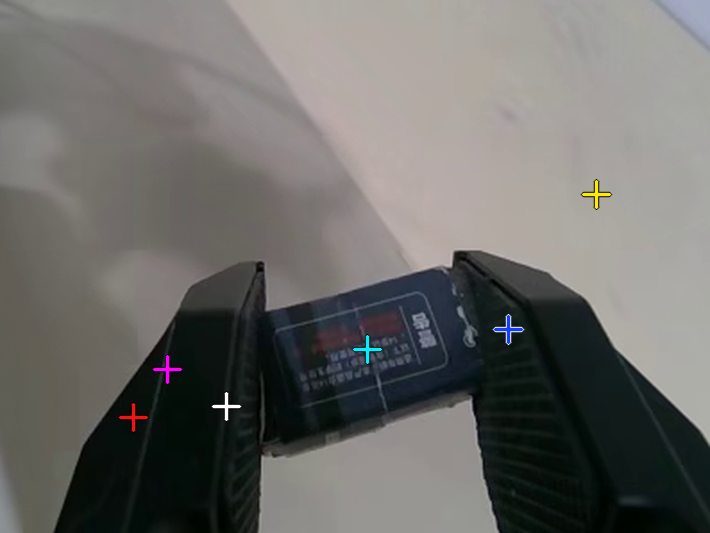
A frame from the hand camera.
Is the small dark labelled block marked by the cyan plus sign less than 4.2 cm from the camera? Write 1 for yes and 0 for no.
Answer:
0
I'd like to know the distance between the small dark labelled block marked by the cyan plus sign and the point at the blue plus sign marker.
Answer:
The small dark labelled block marked by the cyan plus sign and the point at the blue plus sign marker sit about 1.9 cm from each other.
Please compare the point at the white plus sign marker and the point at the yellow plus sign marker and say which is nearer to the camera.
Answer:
Of the point at the white plus sign marker and the point at the yellow plus sign marker, the one in front from the camera's view is the point at the white plus sign marker.
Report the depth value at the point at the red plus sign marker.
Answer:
The distance from the camera to the point at the red plus sign marker is 6.6 cm.
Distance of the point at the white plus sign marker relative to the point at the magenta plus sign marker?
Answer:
The estimated distance from the point at the white plus sign marker to the point at the magenta plus sign marker is 0.8 cm.
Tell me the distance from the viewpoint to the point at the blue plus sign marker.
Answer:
The range from the camera to the point at the blue plus sign marker is 8.2 cm.
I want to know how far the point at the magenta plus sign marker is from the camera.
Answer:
The point at the magenta plus sign marker is at a depth of 7.0 cm.
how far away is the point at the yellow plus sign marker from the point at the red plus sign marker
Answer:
The actual distance between the point at the red plus sign marker and the point at the yellow plus sign marker is close to 44.1 cm.
